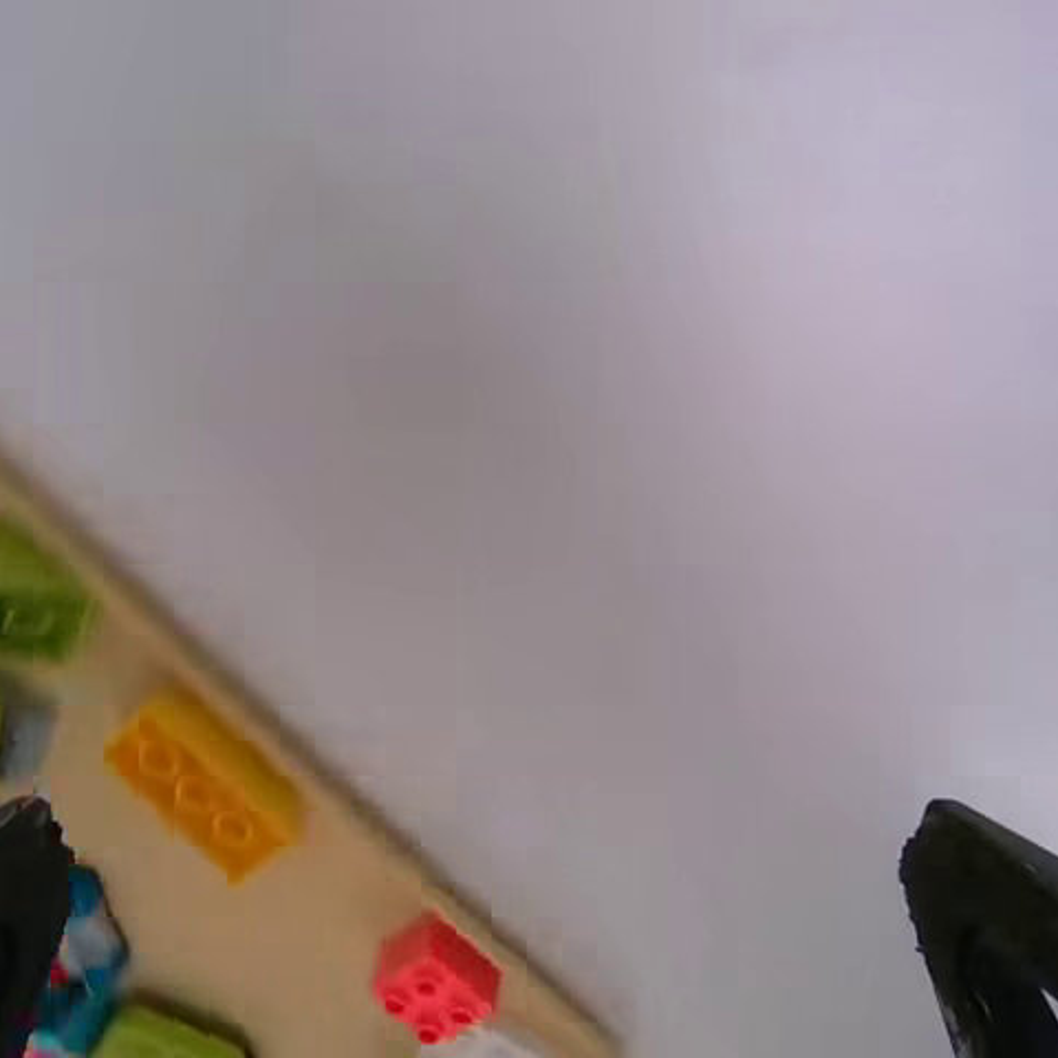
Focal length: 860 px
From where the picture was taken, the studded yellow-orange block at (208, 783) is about 10.5 in away.
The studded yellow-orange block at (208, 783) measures 1.5 in across.
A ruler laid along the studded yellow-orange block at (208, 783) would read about 2.4 in.
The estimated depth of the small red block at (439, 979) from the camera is 11.1 in.
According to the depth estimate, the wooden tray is 12.3 in from the camera.
